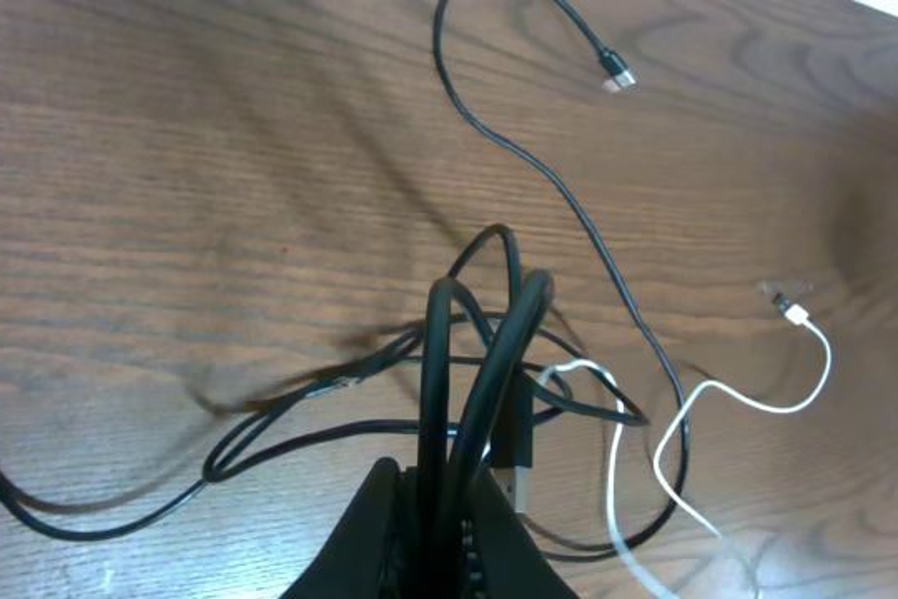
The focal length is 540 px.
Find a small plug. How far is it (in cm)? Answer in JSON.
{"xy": [619, 75], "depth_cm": 42.5}
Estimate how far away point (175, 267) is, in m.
0.291
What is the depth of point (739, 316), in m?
0.477
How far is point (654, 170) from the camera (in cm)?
44.2
